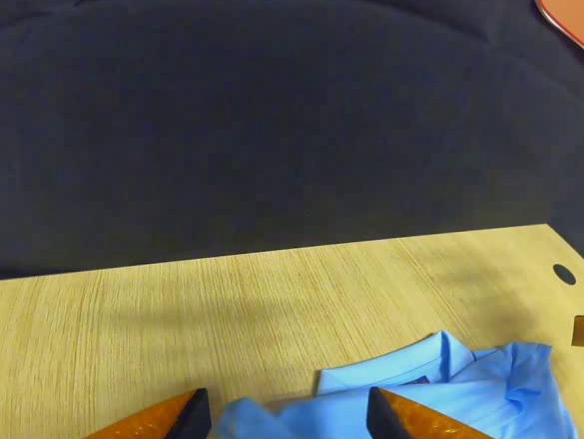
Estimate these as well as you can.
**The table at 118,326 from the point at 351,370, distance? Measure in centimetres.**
Measured in 3D, the distance from the table at 118,326 to the point at 351,370 is 23.8 cm.

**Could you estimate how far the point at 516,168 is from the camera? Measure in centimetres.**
Measured from the camera, the point at 516,168 is 36.1 cm away.

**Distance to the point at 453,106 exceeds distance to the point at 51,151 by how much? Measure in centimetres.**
The distance from the camera to the point at 453,106 minus the distance to the point at 51,151 comes out to 5.6 cm.

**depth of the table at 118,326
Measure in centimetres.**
Looking through the camera, the table at 118,326 is about 27.4 cm away.

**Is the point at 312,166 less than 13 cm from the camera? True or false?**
false

